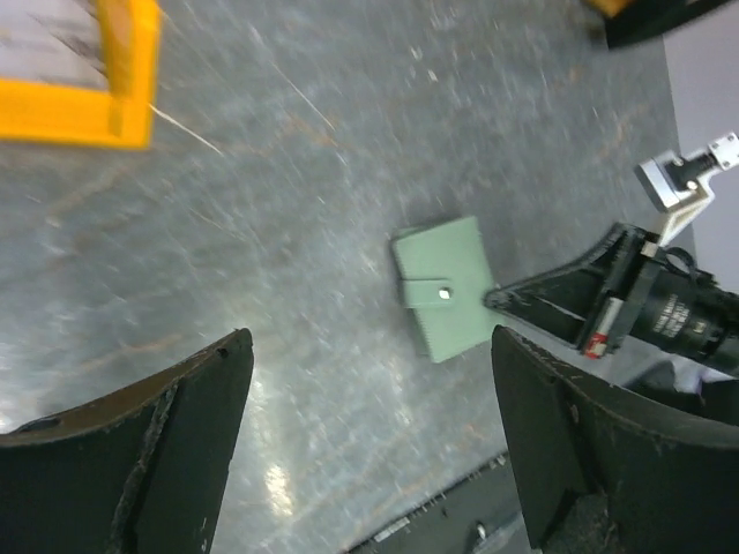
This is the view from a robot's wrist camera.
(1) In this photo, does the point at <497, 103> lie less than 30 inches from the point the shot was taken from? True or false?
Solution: True
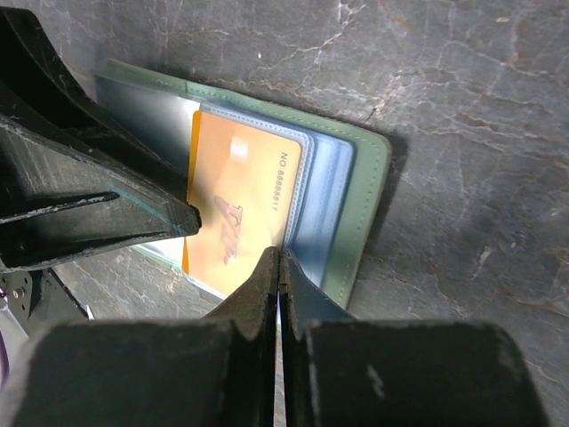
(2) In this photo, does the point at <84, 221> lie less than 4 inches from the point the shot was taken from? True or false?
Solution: False
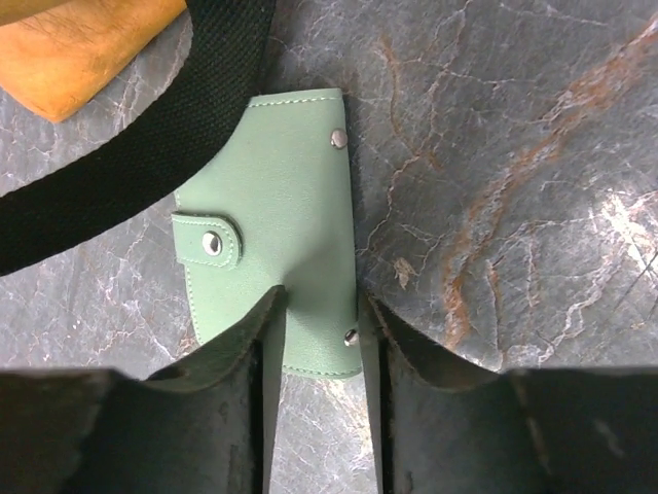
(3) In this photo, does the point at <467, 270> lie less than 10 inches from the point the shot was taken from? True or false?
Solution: True
